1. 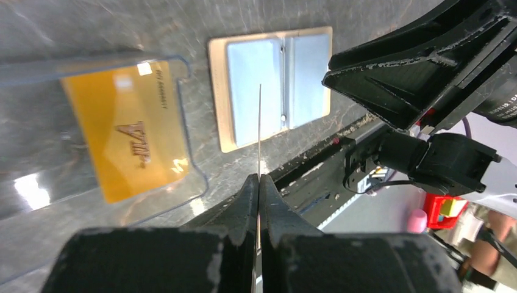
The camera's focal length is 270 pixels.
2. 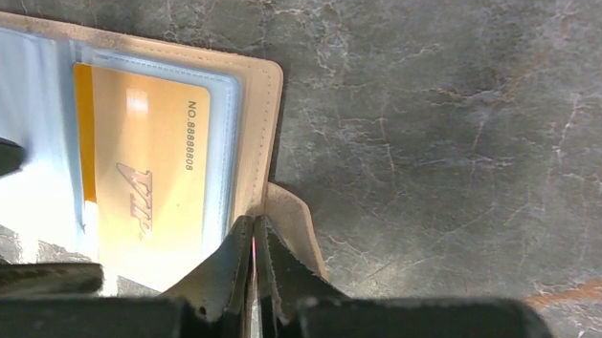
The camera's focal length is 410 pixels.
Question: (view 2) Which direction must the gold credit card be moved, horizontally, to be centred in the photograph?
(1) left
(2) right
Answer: (2)

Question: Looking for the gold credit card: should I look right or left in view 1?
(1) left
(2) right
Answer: (1)

